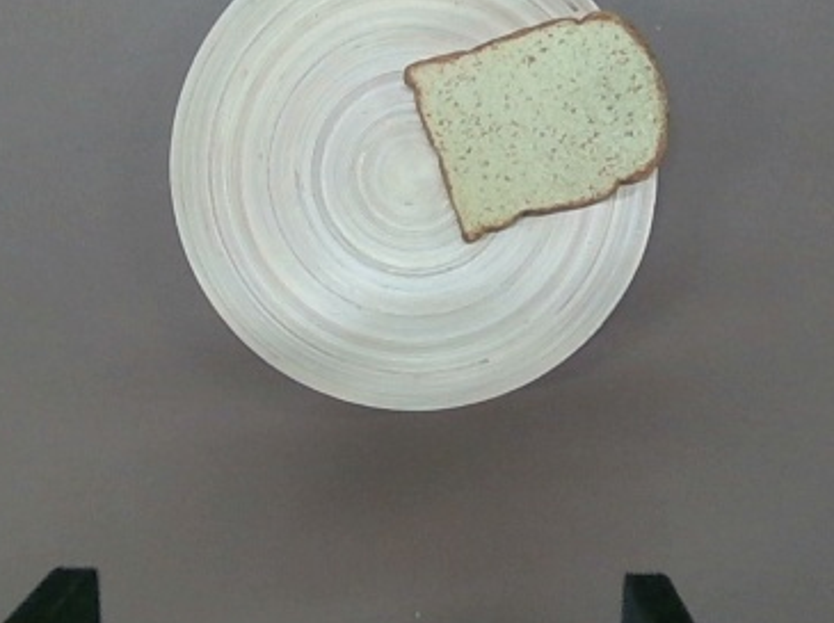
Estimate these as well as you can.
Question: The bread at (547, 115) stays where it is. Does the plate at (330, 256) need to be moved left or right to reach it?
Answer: right

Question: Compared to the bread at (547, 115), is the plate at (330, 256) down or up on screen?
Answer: down

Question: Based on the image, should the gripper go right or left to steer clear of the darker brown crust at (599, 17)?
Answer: left

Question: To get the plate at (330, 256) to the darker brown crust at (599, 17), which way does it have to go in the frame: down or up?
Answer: up

